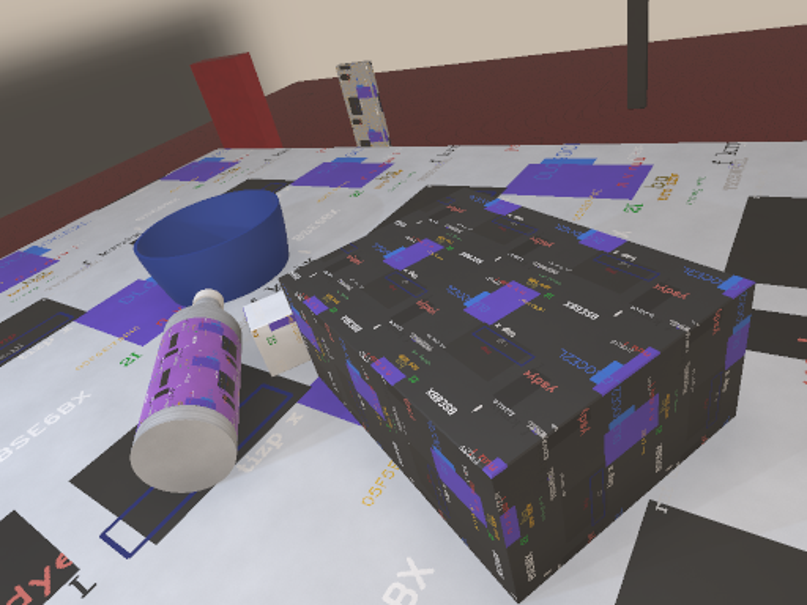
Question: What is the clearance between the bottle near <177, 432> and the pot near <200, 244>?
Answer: 4 cm.

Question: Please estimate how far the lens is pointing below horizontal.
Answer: 32 deg.

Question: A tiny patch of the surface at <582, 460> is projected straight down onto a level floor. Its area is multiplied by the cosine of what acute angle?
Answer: 90 deg.

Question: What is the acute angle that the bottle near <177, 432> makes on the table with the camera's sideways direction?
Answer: 77 deg.

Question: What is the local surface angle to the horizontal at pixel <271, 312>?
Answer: 2 deg.

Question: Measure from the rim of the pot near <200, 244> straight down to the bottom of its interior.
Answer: 6 cm.

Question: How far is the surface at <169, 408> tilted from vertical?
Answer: 85 deg.

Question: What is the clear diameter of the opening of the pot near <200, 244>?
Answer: 17 cm.

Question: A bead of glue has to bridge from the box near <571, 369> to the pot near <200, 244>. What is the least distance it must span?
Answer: 19 cm.

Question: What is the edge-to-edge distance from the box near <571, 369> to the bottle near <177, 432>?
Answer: 6 cm.

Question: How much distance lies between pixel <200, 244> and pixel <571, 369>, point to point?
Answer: 60 cm.

